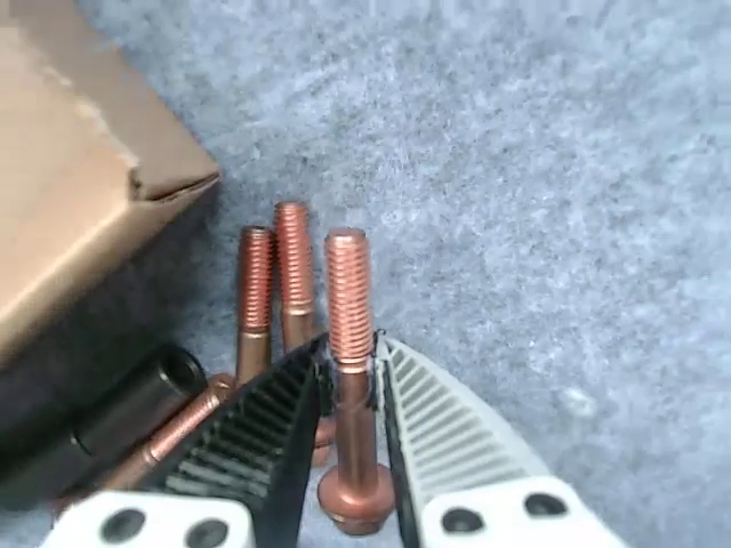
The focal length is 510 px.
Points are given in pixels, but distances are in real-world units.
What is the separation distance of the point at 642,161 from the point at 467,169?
0.04 metres

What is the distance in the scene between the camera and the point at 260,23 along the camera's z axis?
12.5cm

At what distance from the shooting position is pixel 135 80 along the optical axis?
0.12 m

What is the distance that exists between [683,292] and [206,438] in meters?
0.13

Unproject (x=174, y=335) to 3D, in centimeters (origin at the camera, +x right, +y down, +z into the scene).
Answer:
(-5.6, 1.8, 15.3)

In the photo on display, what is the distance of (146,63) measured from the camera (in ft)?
0.42

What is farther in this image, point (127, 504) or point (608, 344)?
point (608, 344)

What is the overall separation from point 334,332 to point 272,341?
0.04 m

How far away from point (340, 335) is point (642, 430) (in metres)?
0.10

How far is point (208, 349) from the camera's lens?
0.506ft

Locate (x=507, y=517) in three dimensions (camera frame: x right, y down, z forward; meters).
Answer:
(0.020, 0.034, 0.073)

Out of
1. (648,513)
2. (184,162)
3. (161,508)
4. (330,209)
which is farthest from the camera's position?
(648,513)

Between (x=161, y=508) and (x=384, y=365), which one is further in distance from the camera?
(x=384, y=365)

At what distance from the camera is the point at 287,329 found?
0.14m

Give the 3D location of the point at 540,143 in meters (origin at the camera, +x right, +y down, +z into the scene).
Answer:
(0.045, -0.034, 0.132)

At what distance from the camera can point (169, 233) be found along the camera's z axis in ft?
0.47

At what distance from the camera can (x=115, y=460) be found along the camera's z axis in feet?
0.51

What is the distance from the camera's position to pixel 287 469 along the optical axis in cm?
9.2

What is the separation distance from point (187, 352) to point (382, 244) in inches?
2.63

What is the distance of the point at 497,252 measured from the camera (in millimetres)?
141

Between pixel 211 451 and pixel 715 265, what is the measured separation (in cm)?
13.8

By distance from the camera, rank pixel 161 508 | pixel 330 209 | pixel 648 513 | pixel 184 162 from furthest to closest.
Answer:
pixel 648 513, pixel 330 209, pixel 184 162, pixel 161 508

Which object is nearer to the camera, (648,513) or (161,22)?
(161,22)
